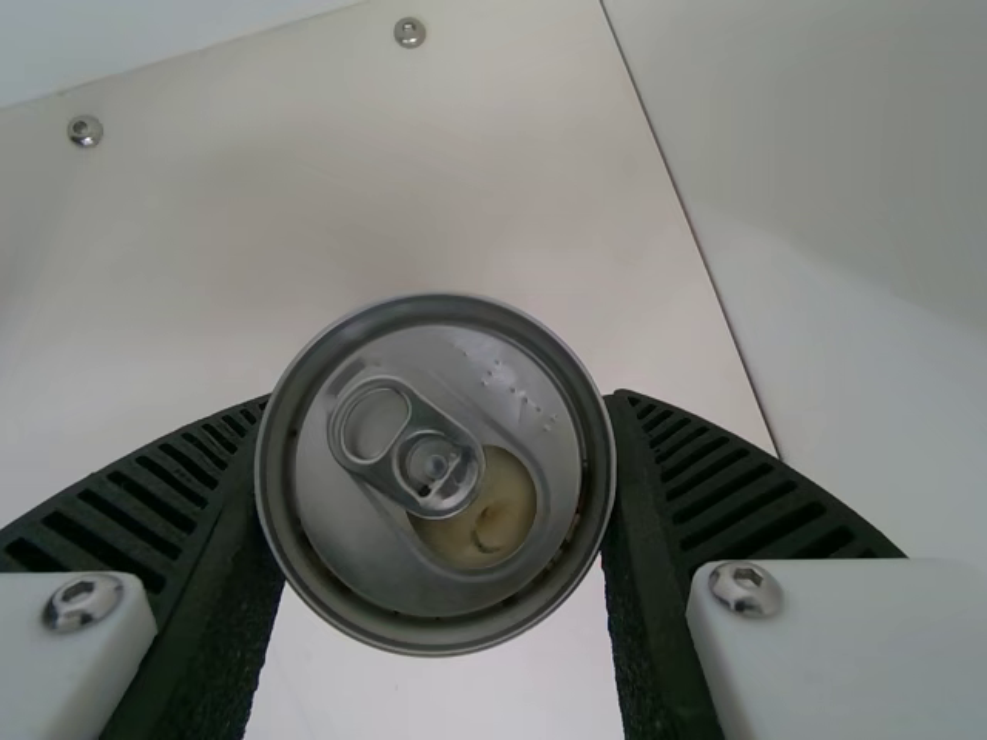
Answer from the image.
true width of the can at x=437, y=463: 5.4 centimetres
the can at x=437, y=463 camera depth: 9.1 centimetres
